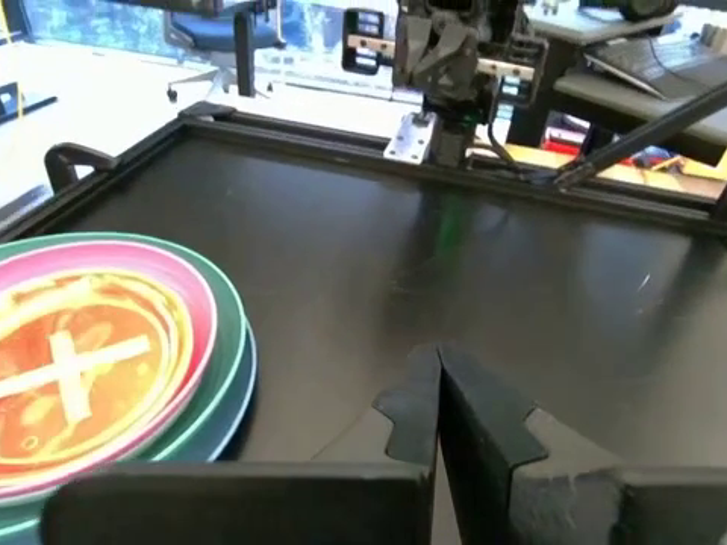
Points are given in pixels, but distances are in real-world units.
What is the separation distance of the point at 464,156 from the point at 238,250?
0.313m

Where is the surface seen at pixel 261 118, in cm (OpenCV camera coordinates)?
(-14.2, -21.4, 69.2)

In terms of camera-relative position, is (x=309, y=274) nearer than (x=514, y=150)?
Yes

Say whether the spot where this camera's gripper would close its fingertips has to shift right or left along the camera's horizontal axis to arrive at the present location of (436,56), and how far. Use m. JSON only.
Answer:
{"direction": "right", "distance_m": 0.042}

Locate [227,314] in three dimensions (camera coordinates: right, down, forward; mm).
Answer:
(-93, 29, 344)

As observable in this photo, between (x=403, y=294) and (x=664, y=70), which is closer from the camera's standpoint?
(x=403, y=294)

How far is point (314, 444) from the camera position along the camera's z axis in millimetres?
321

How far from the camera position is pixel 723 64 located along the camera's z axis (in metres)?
0.957

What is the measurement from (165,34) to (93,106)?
0.552 m

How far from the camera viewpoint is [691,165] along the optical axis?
0.735m

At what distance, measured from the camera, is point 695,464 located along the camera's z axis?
328 millimetres

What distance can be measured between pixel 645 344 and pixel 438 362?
407 millimetres

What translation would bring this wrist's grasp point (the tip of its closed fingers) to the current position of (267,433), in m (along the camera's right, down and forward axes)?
(-0.079, 0.086, 0.216)

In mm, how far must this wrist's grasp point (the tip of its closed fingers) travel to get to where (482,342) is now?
312

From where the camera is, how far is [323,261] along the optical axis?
478 millimetres

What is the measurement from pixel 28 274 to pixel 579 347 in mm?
429

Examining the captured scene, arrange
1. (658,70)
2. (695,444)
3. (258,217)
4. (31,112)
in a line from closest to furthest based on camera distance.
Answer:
1. (695,444)
2. (258,217)
3. (658,70)
4. (31,112)

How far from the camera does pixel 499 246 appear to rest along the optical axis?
0.522 m

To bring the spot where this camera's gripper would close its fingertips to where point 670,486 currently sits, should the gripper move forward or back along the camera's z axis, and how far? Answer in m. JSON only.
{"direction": "back", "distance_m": 0.076}

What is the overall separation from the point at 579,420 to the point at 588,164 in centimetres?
34.2

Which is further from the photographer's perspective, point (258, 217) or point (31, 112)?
point (31, 112)

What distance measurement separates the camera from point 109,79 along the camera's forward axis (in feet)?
9.815

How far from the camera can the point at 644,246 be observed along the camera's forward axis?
54.7 cm

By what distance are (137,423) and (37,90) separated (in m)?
3.196

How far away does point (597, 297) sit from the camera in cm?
46.7

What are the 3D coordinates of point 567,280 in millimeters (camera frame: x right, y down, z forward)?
(206, 8, 485)

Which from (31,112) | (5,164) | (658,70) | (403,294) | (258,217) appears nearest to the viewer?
(403,294)
